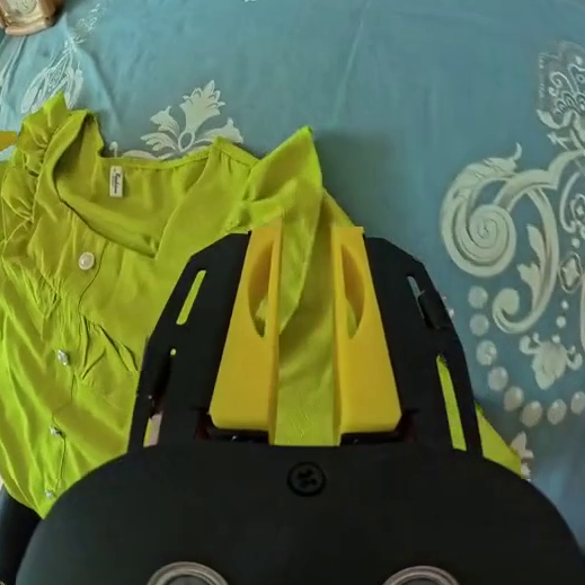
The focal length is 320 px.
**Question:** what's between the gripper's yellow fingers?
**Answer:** part of a lime green top

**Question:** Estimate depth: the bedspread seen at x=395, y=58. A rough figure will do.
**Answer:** ~25 centimeters.

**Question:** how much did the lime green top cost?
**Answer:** i can't tell the price from the photo.

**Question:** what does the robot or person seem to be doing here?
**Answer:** it looks like they're handling a piece of clothing laid out flat, maybe to fold or straighten it.

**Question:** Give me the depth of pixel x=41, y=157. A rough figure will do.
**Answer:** ~36 centimeters.

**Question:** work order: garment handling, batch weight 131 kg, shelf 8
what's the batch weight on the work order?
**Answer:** 131 kg

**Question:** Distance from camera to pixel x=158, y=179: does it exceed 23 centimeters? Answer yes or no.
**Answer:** Yes.

